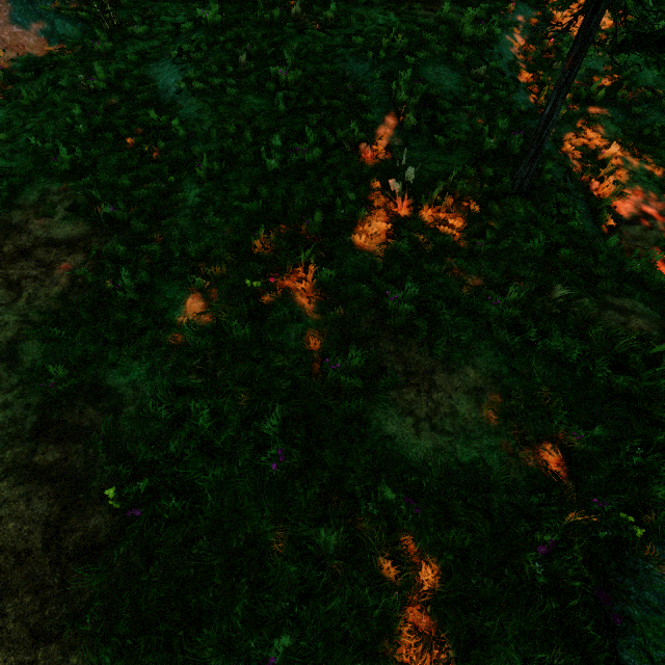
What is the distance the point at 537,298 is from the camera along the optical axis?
3941 mm

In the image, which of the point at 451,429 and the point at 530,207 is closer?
the point at 451,429

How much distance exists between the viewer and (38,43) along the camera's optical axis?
755 centimetres

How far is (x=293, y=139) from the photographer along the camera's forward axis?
546 cm

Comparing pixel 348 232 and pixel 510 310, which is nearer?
pixel 510 310

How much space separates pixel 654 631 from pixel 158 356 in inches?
194

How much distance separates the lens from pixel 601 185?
238 inches

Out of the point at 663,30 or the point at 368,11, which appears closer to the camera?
the point at 663,30

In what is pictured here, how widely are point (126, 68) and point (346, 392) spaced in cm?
868

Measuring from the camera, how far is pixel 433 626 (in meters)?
2.61

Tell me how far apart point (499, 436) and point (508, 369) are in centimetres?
76

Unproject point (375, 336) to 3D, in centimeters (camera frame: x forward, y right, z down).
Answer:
(388, 50, 4)

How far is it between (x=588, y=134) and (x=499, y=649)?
9.08m

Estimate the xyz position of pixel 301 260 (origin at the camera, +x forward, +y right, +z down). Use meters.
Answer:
(4.08, -0.38, -0.89)

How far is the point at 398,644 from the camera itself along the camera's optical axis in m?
2.54

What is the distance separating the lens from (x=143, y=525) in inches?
120

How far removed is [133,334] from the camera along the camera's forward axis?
398 centimetres

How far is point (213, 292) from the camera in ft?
13.7

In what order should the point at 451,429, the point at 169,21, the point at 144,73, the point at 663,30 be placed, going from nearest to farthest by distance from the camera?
the point at 451,429
the point at 663,30
the point at 144,73
the point at 169,21

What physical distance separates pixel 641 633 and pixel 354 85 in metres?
7.97

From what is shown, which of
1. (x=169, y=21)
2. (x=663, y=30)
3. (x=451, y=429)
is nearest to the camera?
(x=451, y=429)

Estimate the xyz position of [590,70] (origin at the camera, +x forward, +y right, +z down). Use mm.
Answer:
(7953, 6176, -6276)

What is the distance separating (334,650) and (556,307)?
13.3ft
